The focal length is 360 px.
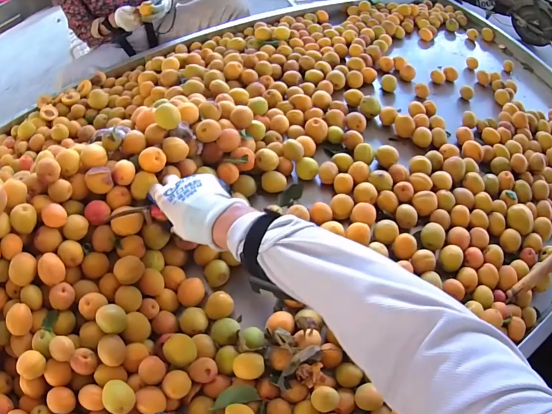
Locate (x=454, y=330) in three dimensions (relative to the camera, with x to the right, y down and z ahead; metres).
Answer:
(0.138, 0.086, 0.234)

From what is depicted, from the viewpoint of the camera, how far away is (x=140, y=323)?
1.455ft

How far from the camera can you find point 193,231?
0.429 meters

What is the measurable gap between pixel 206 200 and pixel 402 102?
0.607 meters

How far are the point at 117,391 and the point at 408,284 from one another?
33.9cm

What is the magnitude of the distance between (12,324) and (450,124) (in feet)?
3.083

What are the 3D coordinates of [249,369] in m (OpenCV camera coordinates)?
(-0.029, 0.205, 0.420)

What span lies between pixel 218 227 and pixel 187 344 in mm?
159

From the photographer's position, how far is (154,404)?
36.9 centimetres

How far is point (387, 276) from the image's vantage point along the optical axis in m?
0.289

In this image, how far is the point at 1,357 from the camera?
37.7cm

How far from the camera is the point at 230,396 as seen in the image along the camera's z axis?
40.2cm

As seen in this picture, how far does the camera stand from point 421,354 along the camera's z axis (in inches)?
9.27

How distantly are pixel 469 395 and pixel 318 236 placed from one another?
208 mm

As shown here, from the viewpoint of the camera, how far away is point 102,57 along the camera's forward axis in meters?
1.016

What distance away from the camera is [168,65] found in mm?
790

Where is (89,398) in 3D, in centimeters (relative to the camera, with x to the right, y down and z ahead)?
(-23.1, 24.0, 35.8)
